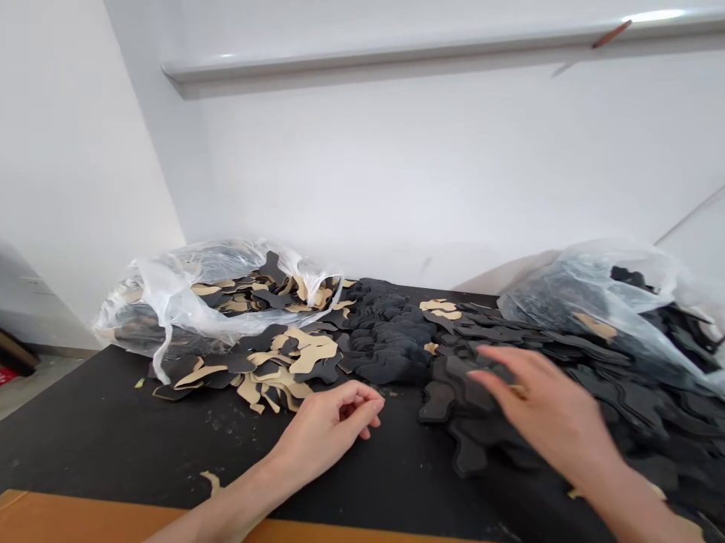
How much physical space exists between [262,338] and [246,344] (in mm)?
28

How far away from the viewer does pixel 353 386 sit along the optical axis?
0.864 ft

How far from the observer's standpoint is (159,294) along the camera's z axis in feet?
1.005

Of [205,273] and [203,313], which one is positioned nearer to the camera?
[203,313]

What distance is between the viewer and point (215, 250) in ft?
1.440

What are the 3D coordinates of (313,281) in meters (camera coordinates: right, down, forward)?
(-0.097, 0.027, 0.459)

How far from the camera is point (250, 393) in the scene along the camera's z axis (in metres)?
0.298

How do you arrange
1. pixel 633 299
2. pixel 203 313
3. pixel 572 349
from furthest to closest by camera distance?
pixel 633 299
pixel 572 349
pixel 203 313

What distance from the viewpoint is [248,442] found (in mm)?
263

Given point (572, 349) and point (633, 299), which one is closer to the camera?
point (572, 349)

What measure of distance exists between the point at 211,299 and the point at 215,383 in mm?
157

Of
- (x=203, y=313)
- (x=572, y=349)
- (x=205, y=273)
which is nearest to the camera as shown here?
(x=203, y=313)

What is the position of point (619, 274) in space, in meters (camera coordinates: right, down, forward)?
(0.515, 0.008, 0.513)

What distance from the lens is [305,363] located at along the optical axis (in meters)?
0.348

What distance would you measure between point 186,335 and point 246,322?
84mm

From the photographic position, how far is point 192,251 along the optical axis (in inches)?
16.00

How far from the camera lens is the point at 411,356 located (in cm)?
37.8

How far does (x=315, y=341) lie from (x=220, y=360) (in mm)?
146

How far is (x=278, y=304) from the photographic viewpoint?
0.437 metres

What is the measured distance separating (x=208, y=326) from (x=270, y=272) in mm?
193

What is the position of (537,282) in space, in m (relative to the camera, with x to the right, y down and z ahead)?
(0.374, 0.032, 0.536)

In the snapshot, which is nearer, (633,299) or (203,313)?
(203,313)

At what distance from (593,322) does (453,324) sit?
0.745 feet
